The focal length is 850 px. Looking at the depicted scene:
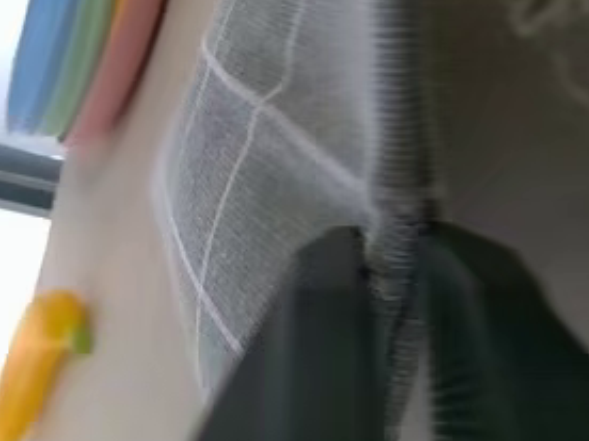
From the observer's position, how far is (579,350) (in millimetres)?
74

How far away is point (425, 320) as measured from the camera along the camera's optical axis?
8.8 cm

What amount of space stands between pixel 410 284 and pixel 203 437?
0.033 metres

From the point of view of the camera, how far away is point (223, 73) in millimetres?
180

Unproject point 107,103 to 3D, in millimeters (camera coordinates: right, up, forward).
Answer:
(-106, 67, 480)

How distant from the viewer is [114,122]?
505 mm

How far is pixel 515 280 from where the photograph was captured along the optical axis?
81mm

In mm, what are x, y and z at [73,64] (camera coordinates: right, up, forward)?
(-119, 84, 456)

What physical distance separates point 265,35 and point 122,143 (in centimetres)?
33.8

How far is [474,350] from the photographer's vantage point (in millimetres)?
73

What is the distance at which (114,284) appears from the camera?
0.430m

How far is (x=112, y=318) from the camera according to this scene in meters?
0.419

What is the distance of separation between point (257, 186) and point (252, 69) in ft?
0.084

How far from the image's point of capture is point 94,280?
0.474 meters

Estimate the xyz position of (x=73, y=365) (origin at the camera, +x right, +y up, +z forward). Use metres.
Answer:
(-0.124, -0.081, 0.480)
